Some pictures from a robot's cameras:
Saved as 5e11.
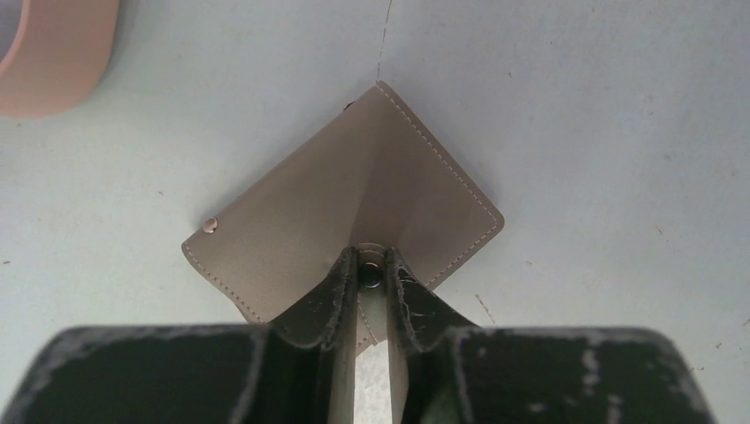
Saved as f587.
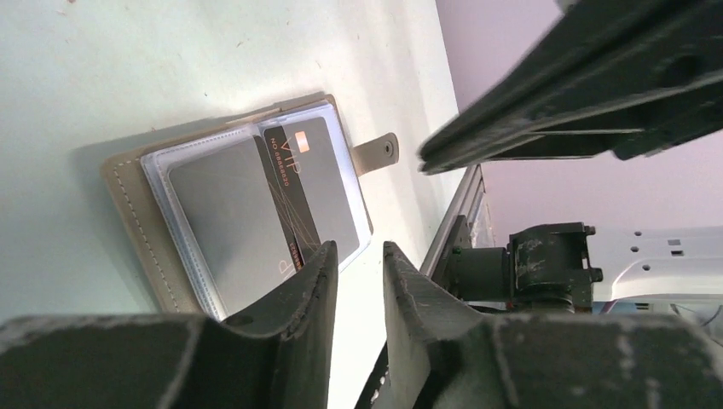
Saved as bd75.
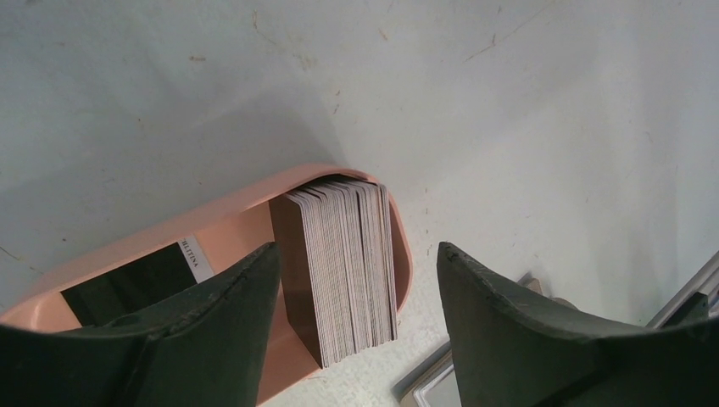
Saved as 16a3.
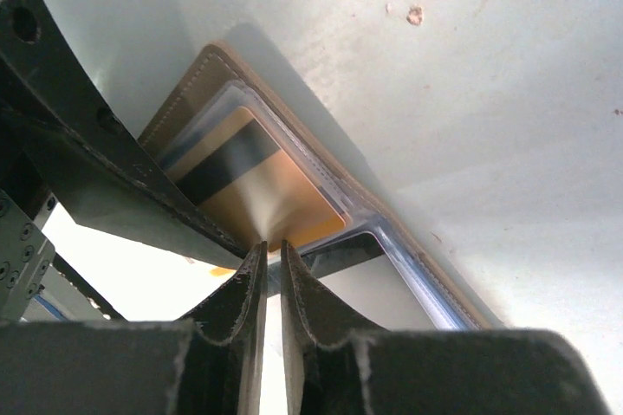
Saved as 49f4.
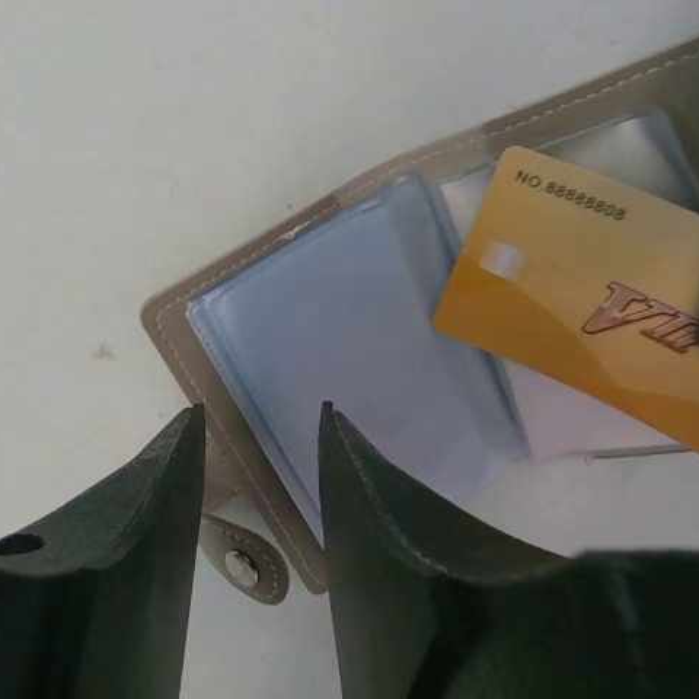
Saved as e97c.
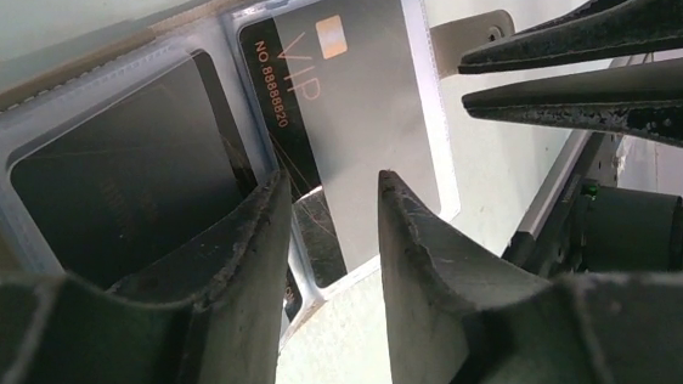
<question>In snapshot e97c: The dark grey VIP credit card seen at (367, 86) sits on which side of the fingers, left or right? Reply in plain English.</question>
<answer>Right, as far as I can tell.</answer>
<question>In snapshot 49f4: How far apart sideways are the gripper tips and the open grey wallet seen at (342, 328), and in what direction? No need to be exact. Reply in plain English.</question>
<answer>I'd say 0.02 metres right.</answer>
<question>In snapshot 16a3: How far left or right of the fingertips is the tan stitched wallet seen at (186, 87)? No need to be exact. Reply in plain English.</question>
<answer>0.03 metres left or so.</answer>
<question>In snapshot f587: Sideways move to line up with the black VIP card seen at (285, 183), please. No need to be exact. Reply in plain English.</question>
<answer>My estimate is 0.04 metres left.</answer>
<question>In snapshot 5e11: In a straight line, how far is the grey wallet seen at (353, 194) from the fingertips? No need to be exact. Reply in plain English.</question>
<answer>Something like 0.03 metres.</answer>
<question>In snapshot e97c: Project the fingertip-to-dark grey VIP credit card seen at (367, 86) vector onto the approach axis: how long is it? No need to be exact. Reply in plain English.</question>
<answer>0.03 metres along the approach axis.</answer>
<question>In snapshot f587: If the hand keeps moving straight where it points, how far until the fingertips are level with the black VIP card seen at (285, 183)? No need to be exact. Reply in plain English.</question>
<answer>I'd say 0.05 metres.</answer>
